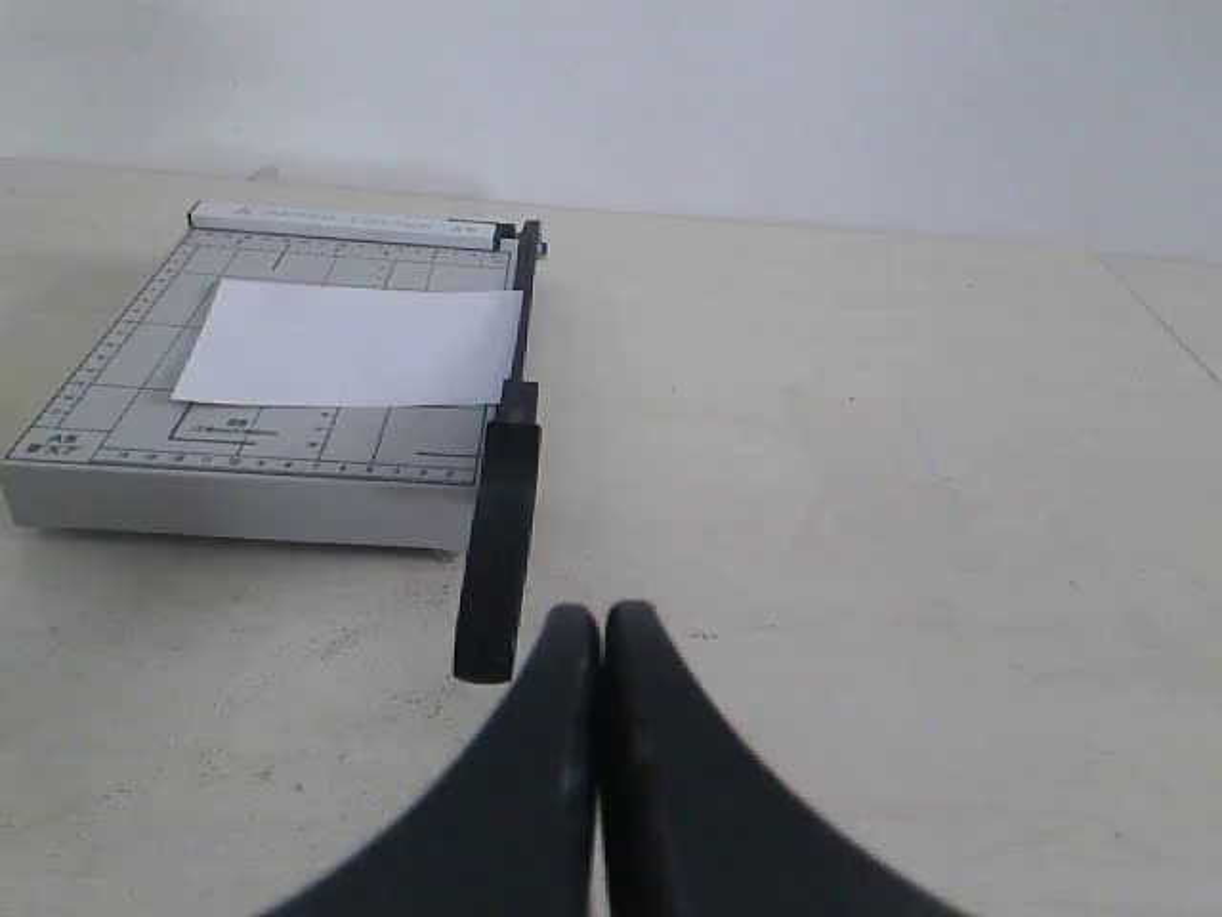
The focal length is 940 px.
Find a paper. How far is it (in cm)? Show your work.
Pixel: (291, 344)
Endpoints: (197, 340), (512, 353)
Span in pixels = √((512 - 197)² + (353 - 340)²) = 315 px
Actual span ≈ 13.7 cm
Distance = focal length · actual span / span in pixels = 940 · 13.7 / 315 = 40.9 cm
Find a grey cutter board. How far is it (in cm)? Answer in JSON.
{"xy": [121, 457], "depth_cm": 35.1}
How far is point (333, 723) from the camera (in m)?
0.31
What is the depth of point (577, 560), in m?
0.38
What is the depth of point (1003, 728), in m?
0.33
